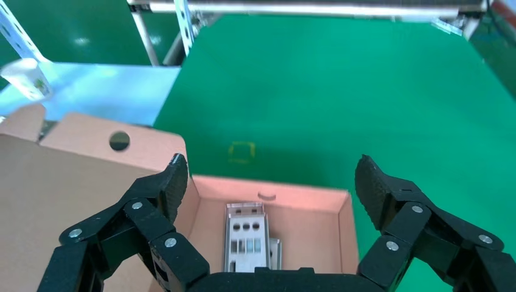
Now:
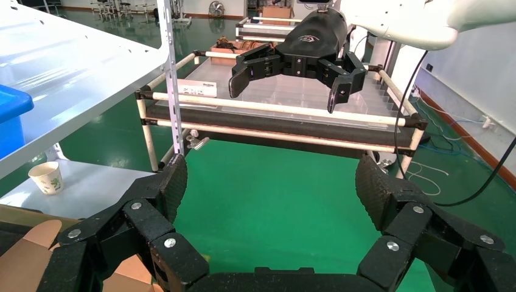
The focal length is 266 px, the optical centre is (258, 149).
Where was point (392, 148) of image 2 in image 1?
[455, 12]
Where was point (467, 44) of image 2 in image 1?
out of view
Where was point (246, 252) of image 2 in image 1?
[304, 135]
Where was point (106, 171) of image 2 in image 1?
[100, 71]
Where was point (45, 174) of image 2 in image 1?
[23, 75]
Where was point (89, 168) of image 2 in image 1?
[78, 70]
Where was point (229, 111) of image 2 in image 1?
out of view
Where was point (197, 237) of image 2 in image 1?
[235, 123]
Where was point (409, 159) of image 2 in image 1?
[477, 22]
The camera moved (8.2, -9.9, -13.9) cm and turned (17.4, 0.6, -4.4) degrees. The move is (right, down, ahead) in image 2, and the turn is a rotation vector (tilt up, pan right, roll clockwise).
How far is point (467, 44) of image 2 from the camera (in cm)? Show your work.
In image 1: out of view, so can't triangulate
Estimated depth ≈ 231.9 cm
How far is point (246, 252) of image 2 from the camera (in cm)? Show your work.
In image 1: (304, 135)
Lens distortion: small
Without the rotation = (304, 135) rotated by (-17.4, -0.6, 4.4) degrees = (300, 221)
Disparity in x = 300 - 246 = 54 px
Pixels from centre = 300 - 258 = 42 px
Depth = (focal length × move right - pixels from centre × move ahead) / disparity = (266 × 8.2 - 42 × (-13.9)) / 54 = (2181.2 - (-583.8)) / 54 = 2765 / 54 = 51.2 cm
